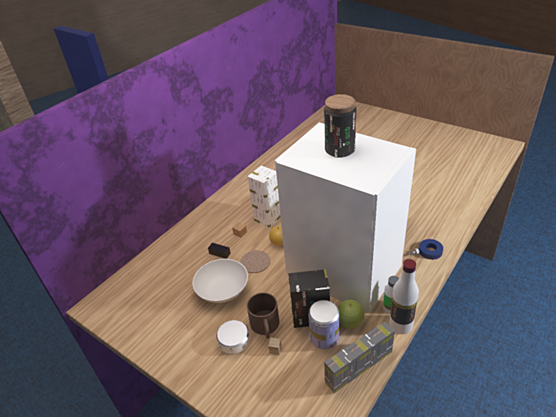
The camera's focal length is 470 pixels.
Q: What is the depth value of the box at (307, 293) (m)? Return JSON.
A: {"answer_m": 1.17}
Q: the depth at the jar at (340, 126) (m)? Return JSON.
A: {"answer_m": 1.07}
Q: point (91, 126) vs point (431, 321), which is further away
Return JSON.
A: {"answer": "point (431, 321)"}
